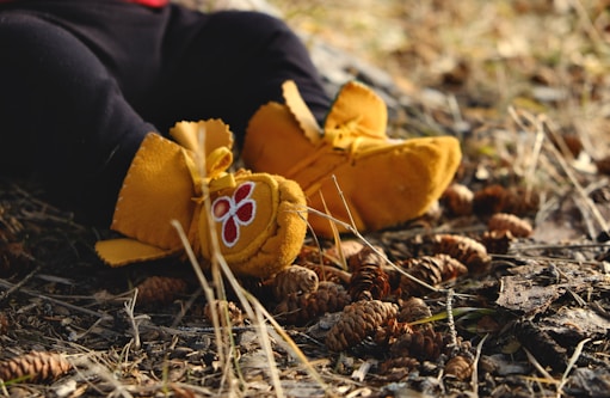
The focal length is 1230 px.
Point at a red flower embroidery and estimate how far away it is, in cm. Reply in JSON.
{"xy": [234, 213], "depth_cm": 62.5}
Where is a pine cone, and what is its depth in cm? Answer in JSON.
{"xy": [312, 304], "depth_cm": 60.9}
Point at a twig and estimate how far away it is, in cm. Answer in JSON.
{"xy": [134, 319], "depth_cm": 60.5}
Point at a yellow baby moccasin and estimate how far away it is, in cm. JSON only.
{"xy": [350, 158], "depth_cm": 67.8}
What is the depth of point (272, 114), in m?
0.702
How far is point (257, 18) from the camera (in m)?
0.757
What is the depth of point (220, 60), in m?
0.746
